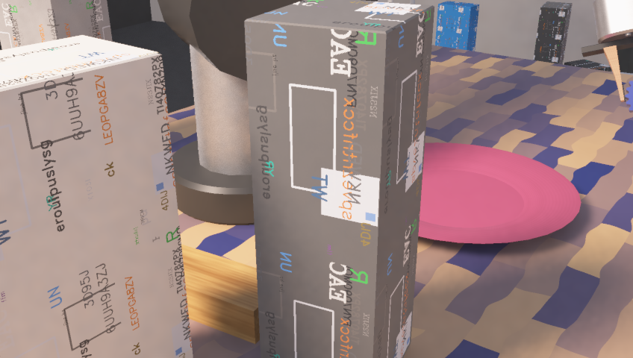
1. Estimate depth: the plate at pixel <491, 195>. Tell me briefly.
I'd estimate 0.585 metres.
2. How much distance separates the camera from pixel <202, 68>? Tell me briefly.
Close to 0.523 metres.
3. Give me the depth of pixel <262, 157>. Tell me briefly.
It's about 0.308 metres away.
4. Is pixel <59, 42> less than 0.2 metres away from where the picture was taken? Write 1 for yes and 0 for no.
0
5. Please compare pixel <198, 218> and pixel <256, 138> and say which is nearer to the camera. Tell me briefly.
Pixel <256, 138>, I think.
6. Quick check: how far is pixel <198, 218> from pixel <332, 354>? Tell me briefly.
About 0.245 metres, straight-line.
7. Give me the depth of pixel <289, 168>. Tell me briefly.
It's roughly 0.304 metres from the lens.
